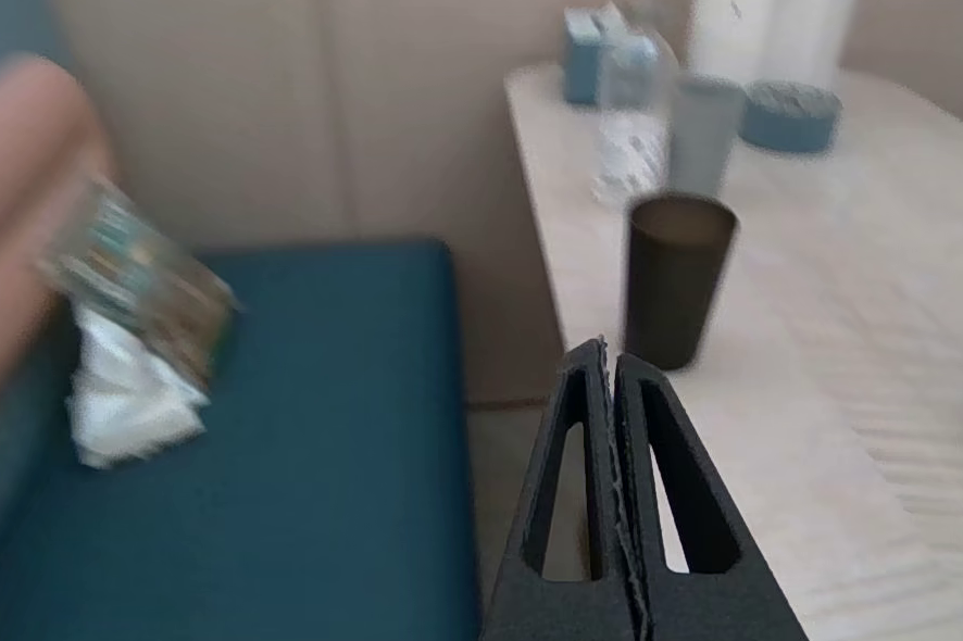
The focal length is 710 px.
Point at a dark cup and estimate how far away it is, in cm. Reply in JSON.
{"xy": [680, 222], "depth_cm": 51.4}
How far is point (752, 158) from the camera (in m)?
0.883
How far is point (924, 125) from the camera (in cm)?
100.0
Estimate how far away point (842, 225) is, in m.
0.744
